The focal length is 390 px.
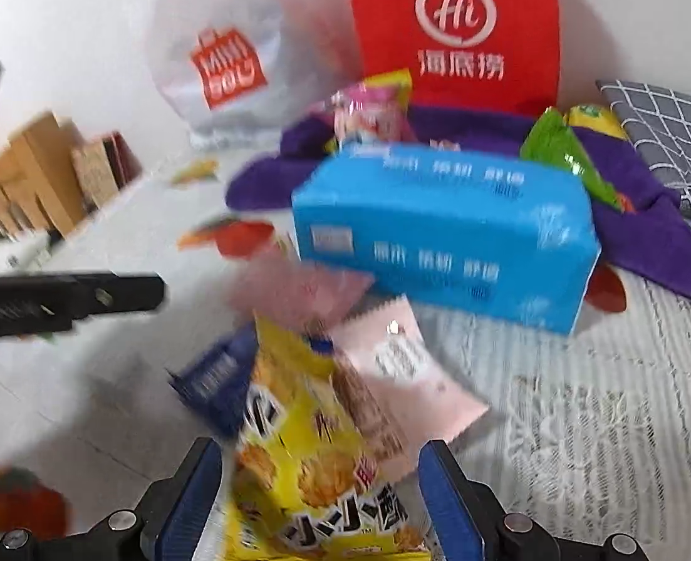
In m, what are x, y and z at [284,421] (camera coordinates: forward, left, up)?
(0.108, 0.018, -0.042)

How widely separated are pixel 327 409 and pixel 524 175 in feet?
0.524

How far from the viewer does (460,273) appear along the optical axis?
18.4 cm

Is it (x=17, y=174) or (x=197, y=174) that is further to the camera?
(x=17, y=174)

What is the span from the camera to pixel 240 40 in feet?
1.245

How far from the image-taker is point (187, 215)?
12.98 inches

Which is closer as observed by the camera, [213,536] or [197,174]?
[213,536]

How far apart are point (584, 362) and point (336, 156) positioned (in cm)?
18.0

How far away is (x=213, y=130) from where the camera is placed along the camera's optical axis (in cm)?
47.6

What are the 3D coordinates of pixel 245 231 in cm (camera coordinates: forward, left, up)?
(28.8, 7.6, 3.9)

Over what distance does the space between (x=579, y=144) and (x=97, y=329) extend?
0.356 metres

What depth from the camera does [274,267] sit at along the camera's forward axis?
20.4 centimetres

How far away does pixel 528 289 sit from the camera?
0.172 meters

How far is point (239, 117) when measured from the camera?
44.7 centimetres

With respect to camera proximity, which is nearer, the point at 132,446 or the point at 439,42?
the point at 132,446

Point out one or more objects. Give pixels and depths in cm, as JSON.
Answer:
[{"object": "dark blue packet", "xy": [218, 378], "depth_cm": 15.6}, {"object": "yellow snack bag", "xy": [313, 483], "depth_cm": 10.1}, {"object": "fruit-print tablecloth", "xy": [594, 433], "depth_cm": 13.2}]

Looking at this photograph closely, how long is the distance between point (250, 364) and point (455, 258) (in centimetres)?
10.7

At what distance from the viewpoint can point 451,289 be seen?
19.2 cm
